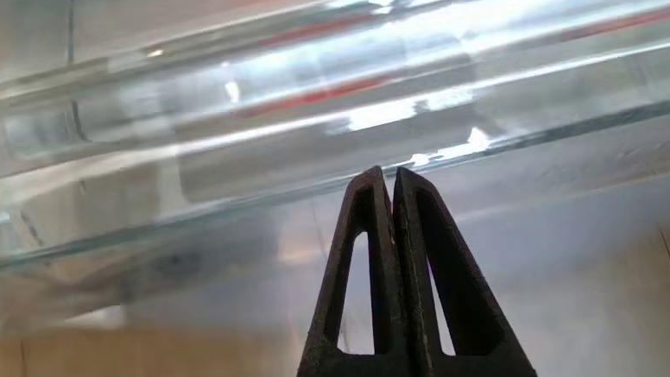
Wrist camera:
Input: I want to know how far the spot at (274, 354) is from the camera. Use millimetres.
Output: The spot at (274, 354) has a depth from the camera of 1003 mm.
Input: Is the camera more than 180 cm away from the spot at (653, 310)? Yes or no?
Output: no
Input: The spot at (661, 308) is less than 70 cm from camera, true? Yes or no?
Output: no
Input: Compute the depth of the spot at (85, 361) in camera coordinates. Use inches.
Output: The spot at (85, 361) sits 42 in from the camera.
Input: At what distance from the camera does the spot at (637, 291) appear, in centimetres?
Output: From the viewpoint of this photo, the spot at (637, 291) is 97 cm away.
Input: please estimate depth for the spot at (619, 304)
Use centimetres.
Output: From the viewpoint of this photo, the spot at (619, 304) is 97 cm away.
